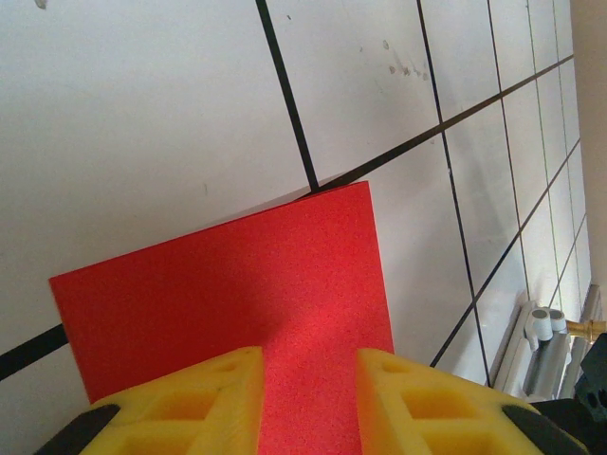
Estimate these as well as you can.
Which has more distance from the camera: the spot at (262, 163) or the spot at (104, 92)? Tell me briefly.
The spot at (262, 163), it's more distant.
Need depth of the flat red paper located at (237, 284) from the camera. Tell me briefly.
Roughly 9.6 centimeters from the viewpoint.
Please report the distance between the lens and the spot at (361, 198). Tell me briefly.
13.3 centimeters from the camera.
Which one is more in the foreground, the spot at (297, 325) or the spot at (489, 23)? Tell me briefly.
The spot at (297, 325), it seems.
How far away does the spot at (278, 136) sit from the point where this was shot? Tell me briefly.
Approximately 10.8 centimeters.
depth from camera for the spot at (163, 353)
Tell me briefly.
I'd estimate 8.3 centimeters.
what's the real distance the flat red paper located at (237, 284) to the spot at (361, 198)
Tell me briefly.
I'd say 5.8 centimeters.
